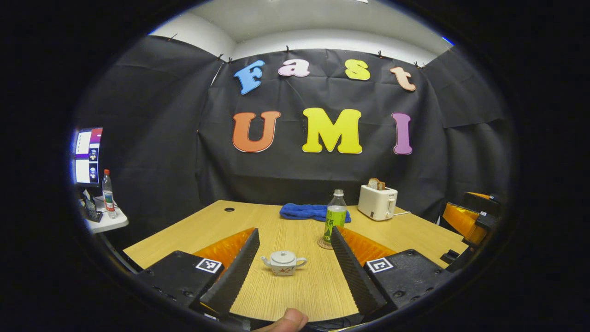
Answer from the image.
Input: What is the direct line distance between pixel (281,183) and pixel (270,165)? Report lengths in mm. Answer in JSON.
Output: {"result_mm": 132}
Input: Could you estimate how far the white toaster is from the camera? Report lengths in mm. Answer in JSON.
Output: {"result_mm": 551}
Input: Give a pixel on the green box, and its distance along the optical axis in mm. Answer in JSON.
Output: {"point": null, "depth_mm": null}
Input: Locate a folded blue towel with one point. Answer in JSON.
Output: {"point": [306, 211]}
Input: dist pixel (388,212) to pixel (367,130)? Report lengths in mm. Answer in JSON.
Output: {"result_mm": 528}
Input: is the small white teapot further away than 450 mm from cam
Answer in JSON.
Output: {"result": false}
